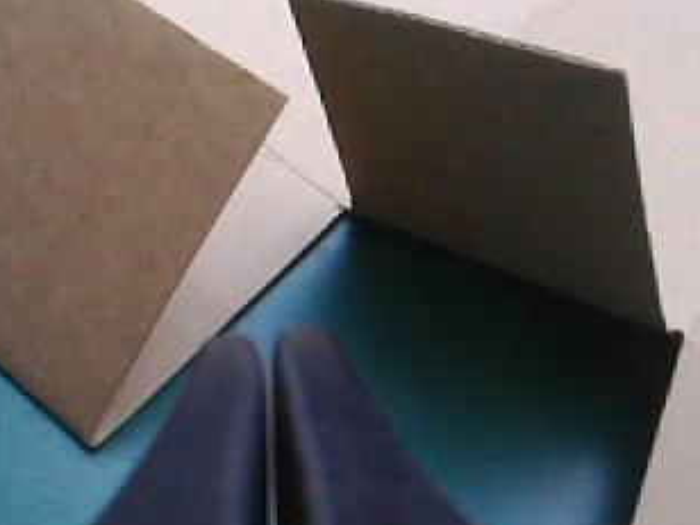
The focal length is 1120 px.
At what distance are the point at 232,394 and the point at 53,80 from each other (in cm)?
20.4

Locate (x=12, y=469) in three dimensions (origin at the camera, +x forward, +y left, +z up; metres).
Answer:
(0.283, 0.084, -0.051)

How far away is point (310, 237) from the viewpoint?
0.333 meters

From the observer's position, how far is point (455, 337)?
0.320 metres

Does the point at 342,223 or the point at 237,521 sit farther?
the point at 342,223

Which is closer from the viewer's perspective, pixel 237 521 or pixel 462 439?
pixel 237 521

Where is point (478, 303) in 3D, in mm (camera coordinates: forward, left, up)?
(327, -36, -11)

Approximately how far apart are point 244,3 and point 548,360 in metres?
0.165

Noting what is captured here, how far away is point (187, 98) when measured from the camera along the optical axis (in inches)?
10.69

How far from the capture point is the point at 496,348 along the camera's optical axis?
32.0 cm

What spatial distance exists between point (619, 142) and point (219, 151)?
92 millimetres

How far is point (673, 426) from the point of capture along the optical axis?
0.311 metres

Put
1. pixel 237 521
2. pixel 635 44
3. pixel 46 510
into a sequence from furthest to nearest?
pixel 635 44
pixel 46 510
pixel 237 521

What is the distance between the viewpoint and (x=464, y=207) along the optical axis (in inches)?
12.14

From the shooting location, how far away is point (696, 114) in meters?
0.379

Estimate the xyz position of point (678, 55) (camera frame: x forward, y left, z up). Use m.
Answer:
(0.395, -0.113, 0.072)

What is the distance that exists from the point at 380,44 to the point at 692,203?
0.450ft

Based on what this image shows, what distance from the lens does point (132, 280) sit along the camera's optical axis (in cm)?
28.0

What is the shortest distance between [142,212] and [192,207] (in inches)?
0.57

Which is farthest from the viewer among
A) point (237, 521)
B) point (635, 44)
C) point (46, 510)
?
point (635, 44)

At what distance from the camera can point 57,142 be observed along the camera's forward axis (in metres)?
0.286

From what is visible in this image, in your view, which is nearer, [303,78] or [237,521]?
[237,521]

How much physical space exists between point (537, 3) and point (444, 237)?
4.84 inches
